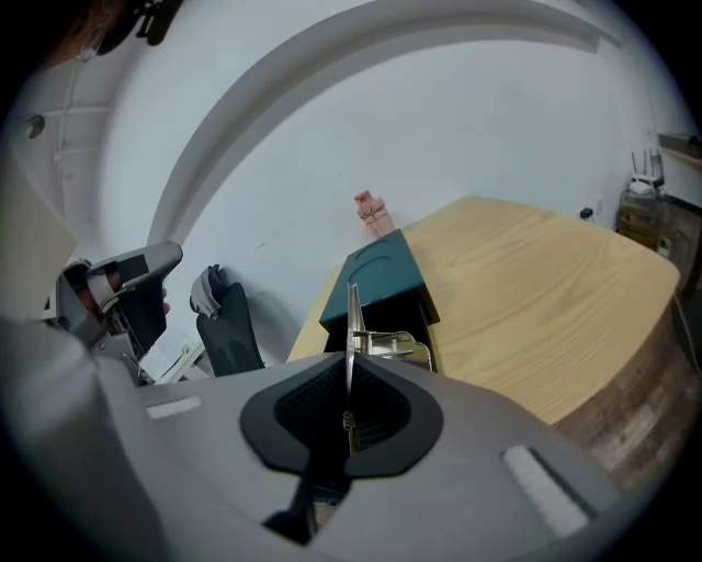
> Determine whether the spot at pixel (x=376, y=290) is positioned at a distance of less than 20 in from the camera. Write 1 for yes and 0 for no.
1
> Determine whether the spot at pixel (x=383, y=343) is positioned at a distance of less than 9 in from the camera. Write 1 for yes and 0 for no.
1
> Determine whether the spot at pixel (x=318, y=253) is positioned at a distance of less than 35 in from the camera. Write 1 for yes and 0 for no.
1
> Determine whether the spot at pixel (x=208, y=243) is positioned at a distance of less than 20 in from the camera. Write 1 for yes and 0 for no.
0
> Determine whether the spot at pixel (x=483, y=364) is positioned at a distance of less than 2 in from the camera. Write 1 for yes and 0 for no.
0
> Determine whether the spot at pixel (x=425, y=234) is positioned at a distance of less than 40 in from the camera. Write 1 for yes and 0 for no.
1
